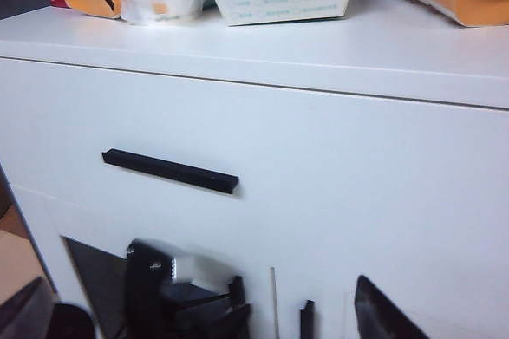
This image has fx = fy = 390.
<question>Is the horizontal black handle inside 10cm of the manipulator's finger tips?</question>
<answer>no</answer>
